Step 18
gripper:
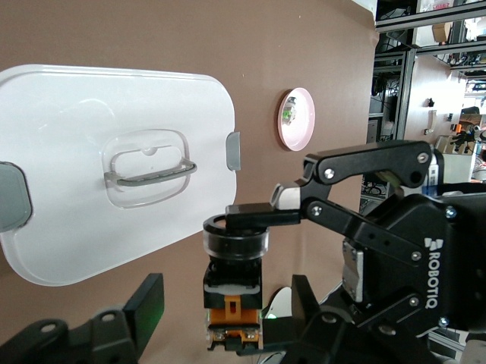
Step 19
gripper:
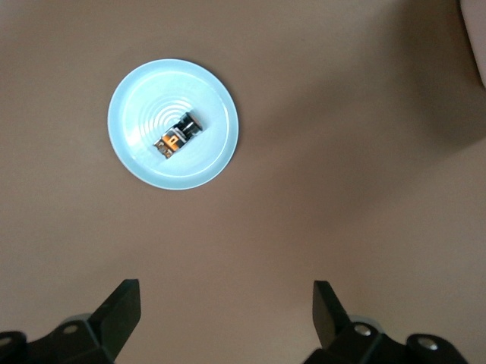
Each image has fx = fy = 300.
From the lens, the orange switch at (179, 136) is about 40.6 centimeters away.
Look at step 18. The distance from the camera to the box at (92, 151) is 32.9 centimeters.
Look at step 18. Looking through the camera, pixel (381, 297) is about 16.6 centimeters away.
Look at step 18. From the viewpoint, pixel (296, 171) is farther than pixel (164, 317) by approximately 30.8 centimeters.
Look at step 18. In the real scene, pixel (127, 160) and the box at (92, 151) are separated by 4.4 centimeters, point to point.
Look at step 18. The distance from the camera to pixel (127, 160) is 36.2 centimeters.
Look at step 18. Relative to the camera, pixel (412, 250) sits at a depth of 15.9 centimeters.
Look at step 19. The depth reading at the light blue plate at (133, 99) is 41.6 centimeters.
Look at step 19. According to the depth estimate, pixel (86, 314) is 52.0 centimeters from the camera.
